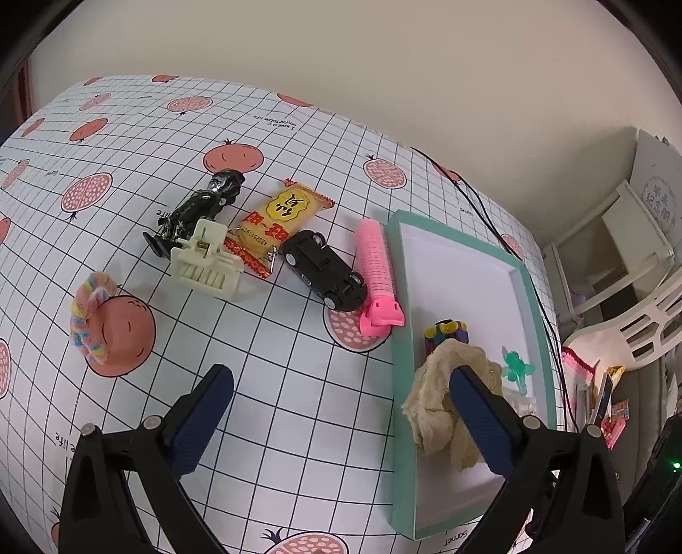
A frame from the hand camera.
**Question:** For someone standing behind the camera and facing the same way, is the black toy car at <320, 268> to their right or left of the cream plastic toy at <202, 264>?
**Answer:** right

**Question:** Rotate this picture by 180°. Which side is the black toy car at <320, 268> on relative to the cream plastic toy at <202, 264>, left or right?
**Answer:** left

